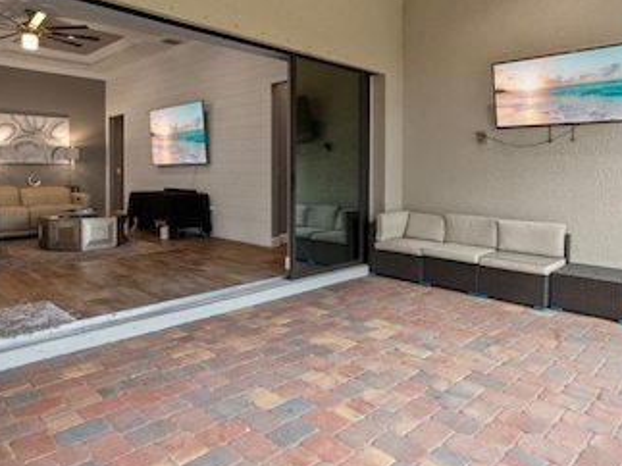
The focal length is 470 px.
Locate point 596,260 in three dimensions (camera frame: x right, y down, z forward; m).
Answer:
(2.51, 0.21, 4.26)

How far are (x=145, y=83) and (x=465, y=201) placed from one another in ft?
22.0

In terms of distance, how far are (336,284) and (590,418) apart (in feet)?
8.99

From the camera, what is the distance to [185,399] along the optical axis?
2.50 meters

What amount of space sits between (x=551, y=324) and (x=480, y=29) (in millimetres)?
2958

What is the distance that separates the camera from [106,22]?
3.19m

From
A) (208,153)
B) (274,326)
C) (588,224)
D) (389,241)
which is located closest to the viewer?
(274,326)

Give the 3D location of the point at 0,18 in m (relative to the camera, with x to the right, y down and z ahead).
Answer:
(-4.49, -3.12, 6.38)

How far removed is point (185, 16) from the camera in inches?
130

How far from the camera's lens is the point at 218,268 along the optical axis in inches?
211

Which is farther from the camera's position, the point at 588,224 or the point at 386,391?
the point at 588,224

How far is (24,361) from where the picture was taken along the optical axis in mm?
2901

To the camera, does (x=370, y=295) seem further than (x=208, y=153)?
No

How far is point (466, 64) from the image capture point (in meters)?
4.83

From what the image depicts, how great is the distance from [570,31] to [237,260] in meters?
4.25

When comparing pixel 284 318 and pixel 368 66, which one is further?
pixel 368 66

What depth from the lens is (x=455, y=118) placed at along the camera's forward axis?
197 inches

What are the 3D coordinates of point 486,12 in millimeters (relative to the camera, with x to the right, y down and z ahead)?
(1791, -2280, 4619)

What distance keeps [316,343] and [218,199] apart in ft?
15.9

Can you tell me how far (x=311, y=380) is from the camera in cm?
272

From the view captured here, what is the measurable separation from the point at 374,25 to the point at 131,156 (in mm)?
6406

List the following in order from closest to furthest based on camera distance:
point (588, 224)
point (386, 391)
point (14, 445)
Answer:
point (14, 445) < point (386, 391) < point (588, 224)

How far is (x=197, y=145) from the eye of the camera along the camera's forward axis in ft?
25.2
